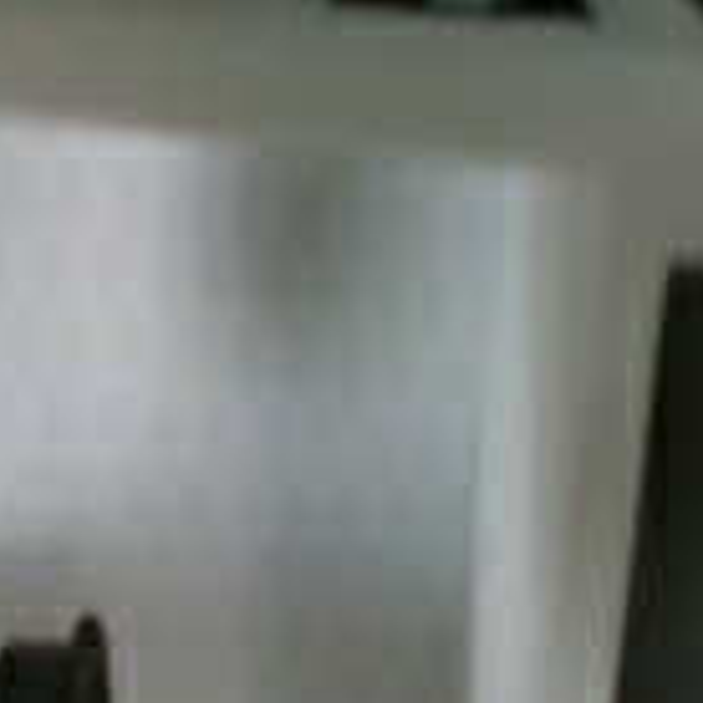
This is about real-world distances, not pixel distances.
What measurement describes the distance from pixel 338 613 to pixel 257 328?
2.6 centimetres

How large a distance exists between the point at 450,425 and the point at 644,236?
5.3 centimetres

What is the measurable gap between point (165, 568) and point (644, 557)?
0.215 feet

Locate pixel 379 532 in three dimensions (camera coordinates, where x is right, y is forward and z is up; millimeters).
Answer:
(4, 110, -14)

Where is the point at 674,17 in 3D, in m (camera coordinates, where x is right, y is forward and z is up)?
(0.024, 0.057, 0.014)

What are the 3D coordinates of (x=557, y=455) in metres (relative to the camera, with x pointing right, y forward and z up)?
(0.017, 0.066, -0.005)

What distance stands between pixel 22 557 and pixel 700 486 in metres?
0.091

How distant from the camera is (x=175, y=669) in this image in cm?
11.5

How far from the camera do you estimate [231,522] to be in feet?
0.360

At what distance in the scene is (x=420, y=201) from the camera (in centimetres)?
9.8

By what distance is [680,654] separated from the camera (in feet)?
0.374

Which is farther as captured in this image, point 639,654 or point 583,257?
point 639,654

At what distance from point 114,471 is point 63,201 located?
0.021m

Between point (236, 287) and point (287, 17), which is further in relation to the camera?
point (236, 287)

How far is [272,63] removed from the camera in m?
0.051

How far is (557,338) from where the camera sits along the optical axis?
0.068m

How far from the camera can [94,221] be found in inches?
3.94

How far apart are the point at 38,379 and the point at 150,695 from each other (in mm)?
30

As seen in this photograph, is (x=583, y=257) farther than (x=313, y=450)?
No

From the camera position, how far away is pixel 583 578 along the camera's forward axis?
6.0 centimetres

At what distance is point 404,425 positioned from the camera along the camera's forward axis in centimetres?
10.6
